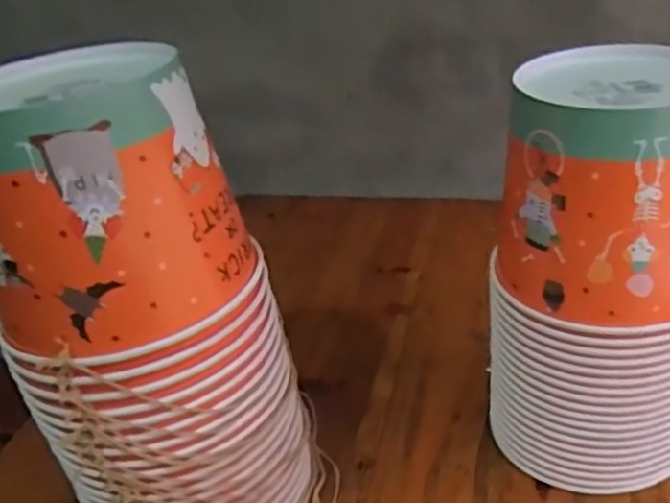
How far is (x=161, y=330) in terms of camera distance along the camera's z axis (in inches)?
15.84

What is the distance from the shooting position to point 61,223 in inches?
14.64

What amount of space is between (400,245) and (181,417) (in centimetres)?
47.7

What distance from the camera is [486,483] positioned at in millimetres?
514

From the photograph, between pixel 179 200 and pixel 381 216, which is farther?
pixel 381 216

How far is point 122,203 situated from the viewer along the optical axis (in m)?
0.375

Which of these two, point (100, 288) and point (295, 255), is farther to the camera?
point (295, 255)

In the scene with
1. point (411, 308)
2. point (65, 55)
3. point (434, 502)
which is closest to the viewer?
point (65, 55)

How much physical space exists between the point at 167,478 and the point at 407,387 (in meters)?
0.246

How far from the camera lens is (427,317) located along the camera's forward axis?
0.721 m

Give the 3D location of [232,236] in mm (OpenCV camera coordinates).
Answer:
(-61, -8, 434)

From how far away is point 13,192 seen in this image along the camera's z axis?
368 millimetres

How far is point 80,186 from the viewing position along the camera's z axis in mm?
367

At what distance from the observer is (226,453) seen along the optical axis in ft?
1.476

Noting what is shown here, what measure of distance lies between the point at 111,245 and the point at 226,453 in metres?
0.156

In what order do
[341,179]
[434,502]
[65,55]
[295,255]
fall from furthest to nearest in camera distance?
1. [341,179]
2. [295,255]
3. [434,502]
4. [65,55]

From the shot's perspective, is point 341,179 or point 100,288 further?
point 341,179

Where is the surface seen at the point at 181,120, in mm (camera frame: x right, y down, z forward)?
(-81, -70, 396)

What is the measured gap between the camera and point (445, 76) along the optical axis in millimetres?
885

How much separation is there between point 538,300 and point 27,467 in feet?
1.409

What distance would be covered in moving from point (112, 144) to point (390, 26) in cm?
61.1

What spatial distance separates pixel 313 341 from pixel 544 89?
1.200 feet

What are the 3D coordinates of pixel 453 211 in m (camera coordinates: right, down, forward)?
(0.151, -0.050, 0.895)
